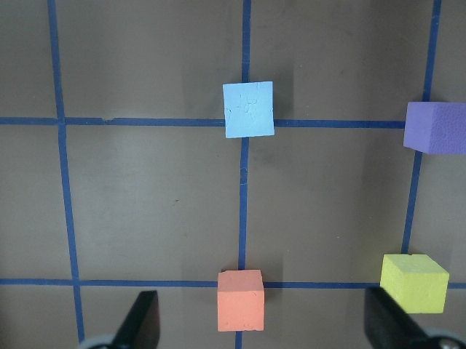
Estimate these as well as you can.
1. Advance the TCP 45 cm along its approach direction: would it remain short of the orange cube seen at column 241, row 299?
no
